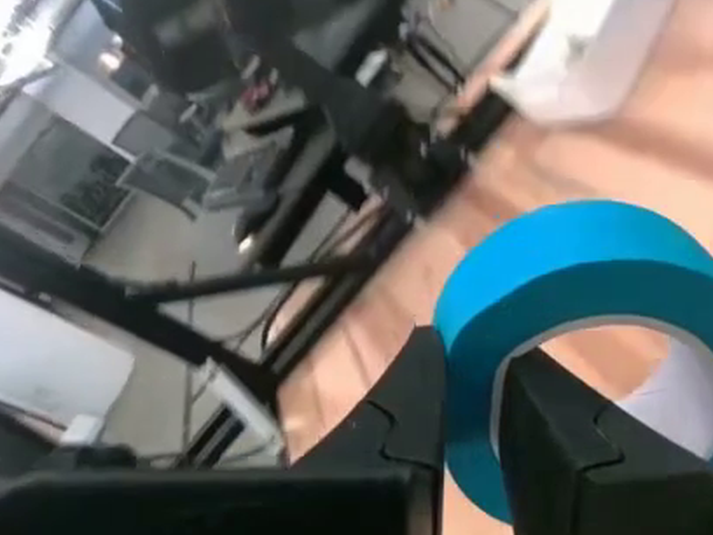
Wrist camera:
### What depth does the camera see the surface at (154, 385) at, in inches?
Approximately 154.1 inches

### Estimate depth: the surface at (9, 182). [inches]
Approximately 178.3 inches

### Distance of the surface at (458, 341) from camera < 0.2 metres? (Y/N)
Y

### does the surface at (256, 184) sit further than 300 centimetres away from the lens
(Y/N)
N

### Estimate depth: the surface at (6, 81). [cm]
Approximately 430.7 centimetres

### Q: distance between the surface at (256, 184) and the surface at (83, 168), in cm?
Approximately 409.1 centimetres

